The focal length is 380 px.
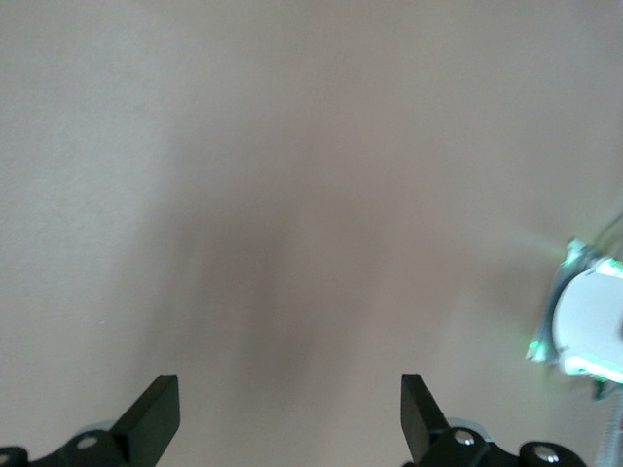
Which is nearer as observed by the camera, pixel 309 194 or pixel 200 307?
pixel 200 307

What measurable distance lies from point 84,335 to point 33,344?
0.037 m

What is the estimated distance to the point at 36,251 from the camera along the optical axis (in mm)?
306

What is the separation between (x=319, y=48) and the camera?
15.04 inches

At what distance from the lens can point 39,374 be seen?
0.315m

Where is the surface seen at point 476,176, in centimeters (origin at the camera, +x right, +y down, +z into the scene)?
(20.7, -7.8, 48.0)

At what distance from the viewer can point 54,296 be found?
0.314 metres

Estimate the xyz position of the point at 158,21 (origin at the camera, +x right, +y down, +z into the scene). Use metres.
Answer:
(-0.135, -0.187, 0.324)

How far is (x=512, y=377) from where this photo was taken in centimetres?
54.6

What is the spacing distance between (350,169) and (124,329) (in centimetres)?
27.2

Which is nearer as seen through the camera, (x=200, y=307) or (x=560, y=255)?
(x=200, y=307)

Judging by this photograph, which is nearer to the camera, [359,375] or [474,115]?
[359,375]

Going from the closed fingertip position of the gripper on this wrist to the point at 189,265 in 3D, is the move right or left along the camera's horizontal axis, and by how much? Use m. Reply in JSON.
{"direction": "left", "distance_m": 0.107}

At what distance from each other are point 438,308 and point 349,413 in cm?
16.8

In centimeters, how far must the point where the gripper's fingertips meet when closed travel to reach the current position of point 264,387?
25.4

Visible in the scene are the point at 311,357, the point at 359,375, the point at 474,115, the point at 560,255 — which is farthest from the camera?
the point at 560,255

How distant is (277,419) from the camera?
405mm

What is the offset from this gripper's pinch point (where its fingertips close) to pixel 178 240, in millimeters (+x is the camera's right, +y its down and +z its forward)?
(-115, -59, 184)

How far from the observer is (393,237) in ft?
1.443

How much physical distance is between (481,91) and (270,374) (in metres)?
0.421

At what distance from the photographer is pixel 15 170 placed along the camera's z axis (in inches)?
11.62

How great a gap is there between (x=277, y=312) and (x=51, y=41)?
12.01 inches

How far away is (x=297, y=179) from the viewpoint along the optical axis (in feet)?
1.269

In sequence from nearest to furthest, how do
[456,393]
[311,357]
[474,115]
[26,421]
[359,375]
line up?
[26,421] < [311,357] < [359,375] < [474,115] < [456,393]

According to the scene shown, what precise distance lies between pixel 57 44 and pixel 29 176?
10.8cm

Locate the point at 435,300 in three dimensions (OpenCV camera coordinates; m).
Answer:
(0.152, 0.079, 0.474)

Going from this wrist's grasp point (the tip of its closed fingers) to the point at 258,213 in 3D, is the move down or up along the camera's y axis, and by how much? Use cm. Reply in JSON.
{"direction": "up", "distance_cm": 8.6}
